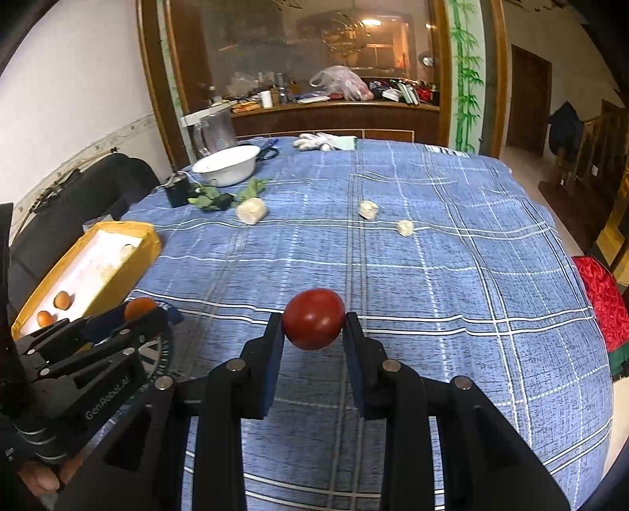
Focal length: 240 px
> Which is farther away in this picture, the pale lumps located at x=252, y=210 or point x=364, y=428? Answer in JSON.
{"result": "pale lumps located at x=252, y=210"}
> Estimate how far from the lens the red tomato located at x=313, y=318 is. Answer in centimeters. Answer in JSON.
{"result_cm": 11}
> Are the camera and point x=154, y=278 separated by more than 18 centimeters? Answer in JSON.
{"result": true}
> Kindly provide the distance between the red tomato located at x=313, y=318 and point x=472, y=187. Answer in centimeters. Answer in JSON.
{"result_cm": 43}
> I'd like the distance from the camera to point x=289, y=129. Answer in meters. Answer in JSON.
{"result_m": 0.89}
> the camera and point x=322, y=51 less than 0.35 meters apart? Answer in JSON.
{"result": false}
